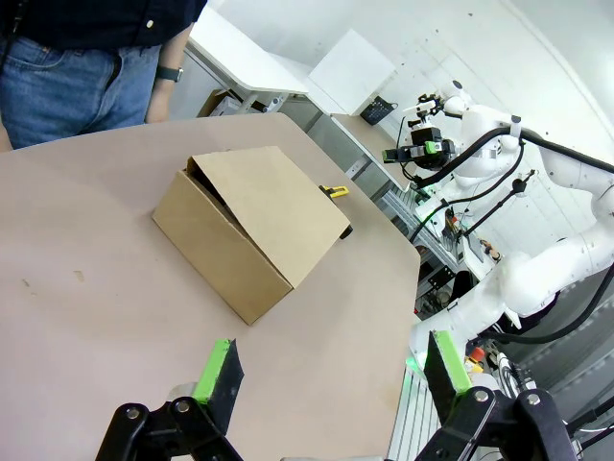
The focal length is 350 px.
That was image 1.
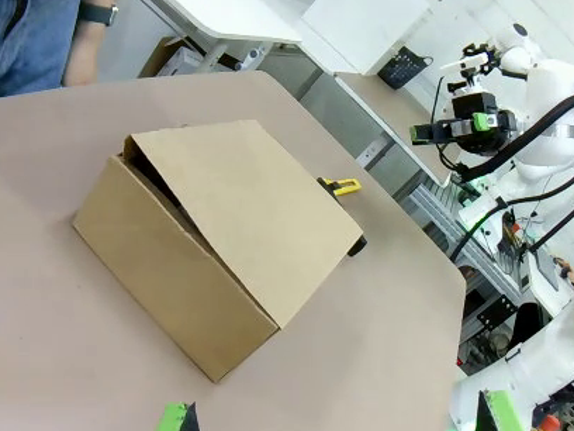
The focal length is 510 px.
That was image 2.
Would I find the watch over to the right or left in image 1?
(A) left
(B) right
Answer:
(A) left
